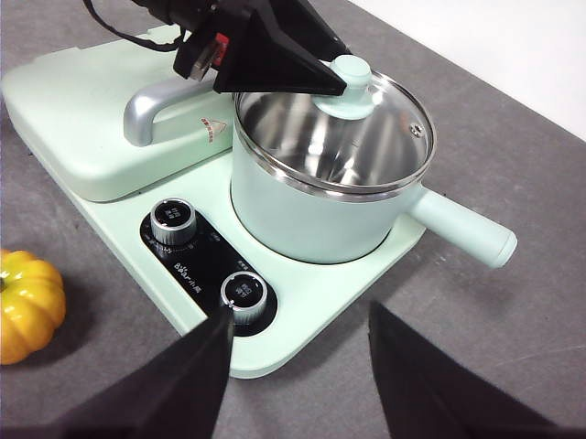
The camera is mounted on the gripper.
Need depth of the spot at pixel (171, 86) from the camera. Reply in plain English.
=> 32.9 centimetres, roughly.
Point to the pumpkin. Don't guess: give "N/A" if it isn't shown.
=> (28, 305)
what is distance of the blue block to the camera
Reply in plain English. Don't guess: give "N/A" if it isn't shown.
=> N/A
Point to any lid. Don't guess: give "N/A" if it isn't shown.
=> (389, 114)
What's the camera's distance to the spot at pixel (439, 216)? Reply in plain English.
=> Estimated at 31.5 centimetres.
